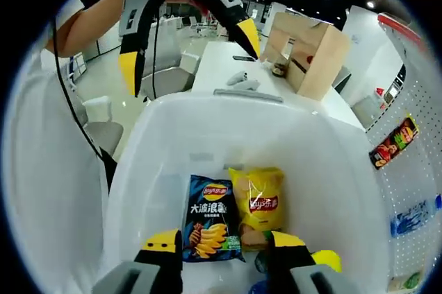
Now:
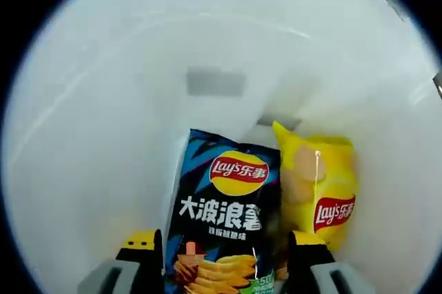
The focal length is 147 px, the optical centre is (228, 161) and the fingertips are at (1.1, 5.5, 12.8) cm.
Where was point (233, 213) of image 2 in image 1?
[213, 207]
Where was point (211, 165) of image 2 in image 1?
[203, 190]
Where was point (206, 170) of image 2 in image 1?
[201, 192]
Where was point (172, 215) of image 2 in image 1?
[187, 213]
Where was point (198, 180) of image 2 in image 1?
[198, 197]
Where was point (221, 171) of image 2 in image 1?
[207, 192]
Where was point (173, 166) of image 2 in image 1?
[185, 190]
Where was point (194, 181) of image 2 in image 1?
[196, 198]
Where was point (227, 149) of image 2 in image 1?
[209, 183]
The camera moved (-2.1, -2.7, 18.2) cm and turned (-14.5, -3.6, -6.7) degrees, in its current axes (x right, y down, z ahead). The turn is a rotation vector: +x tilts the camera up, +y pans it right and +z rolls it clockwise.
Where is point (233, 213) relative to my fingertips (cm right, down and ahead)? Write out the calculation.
In image 1: (213, 207)
Lens distortion: small
Without the rotation = (213, 207) rotated by (14.5, 3.6, 6.7) degrees = (220, 167)
Parallax in y = 167 - 213 = -46 px
Pixels from centre = 167 - 161 = 6 px
Depth = (focal length * move down - pixels from centre * move ahead) / parallax = (147 * (-2.7) - 6 * 18.2) / (-46) = (-396.9 - 109.2) / (-46) = -506.1 / (-46) = 11.0 cm
Right of the camera ≈ 0.4 cm
Down from the camera ≈ 4.1 cm
Offset = (right, down, depth) - fingertips = (0.4, 4.1, 11.0) - (1.1, 5.5, 12.8) = (-0.7, -1.4, -1.8) cm
Between the fingers? maybe
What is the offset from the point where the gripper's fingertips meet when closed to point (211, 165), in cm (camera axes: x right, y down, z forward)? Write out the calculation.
In image 1: (203, 190)
Lens distortion: small
Without the rotation = (203, 190) rotated by (14.5, 3.6, 6.7) degrees = (212, 150)
Parallax in y = 150 - 165 = -15 px
Pixels from centre = 150 - 161 = -11 px
Depth = (focal length * move down - pixels from centre * move ahead) / parallax = (147 * (-2.7) - (-11) * 18.2) / (-15) = (-396.9 - (-200.2)) / (-15) = -196.7 / (-15) = 13.1 cm
Right of the camera = (x - centre x) * depth / focal length = (211 - 228) * 13.1 / 147 = -1.5 cm
Down from the camera = (y - centre y) * depth / focal length = (165 - 161) * 13.1 / 147 = 0.4 cm
Offset = (right, down, depth) - fingertips = (-1.5, 0.4, 13.1) - (1.1, 5.5, 12.8) = (-2.6, -5.1, 0.3) cm
Between the fingers? no
